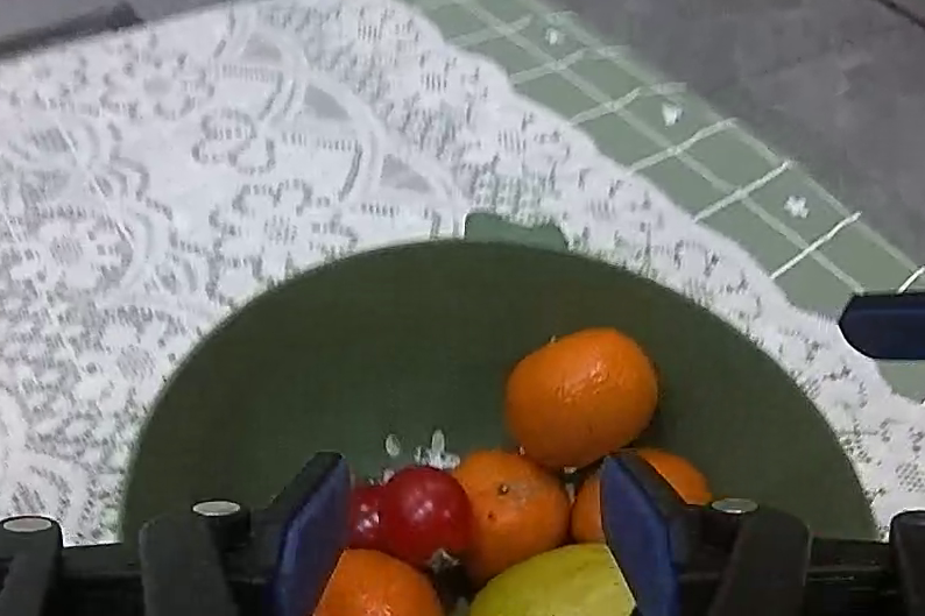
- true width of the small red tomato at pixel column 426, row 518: 2.7cm.
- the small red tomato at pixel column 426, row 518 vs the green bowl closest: The small red tomato.
